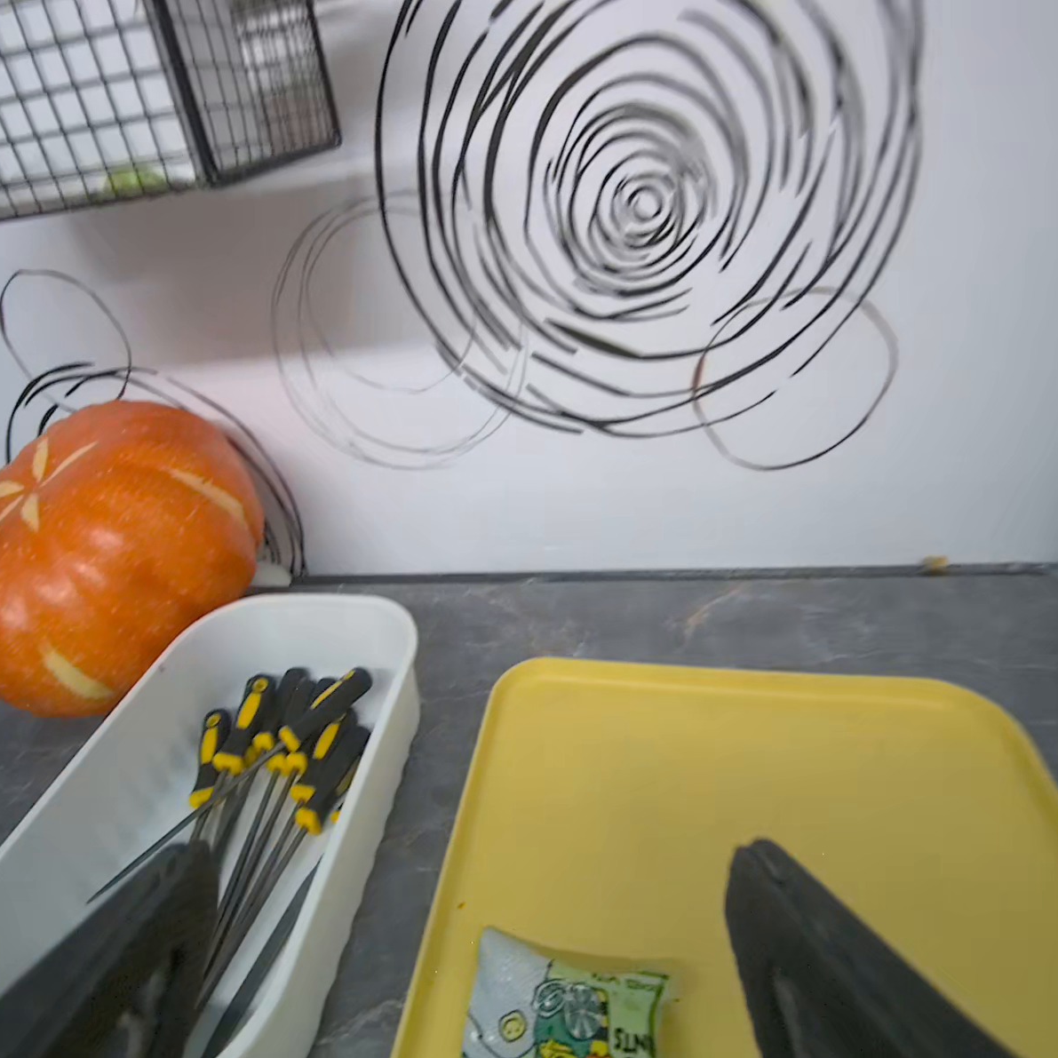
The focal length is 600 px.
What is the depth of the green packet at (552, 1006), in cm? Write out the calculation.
Real size ~ 7.4 cm
Opposite edges: (471, 995), (657, 1022)
Size in the image = sqrt((657 - 471)**2 + (1022 - 995)**2) = 188 px
Distance = focal length * real size / size in the image = 600 * 7.4 / 188 = 23.6 cm
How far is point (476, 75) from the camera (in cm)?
36.5
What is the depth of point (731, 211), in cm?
36.9
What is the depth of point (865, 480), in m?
0.422
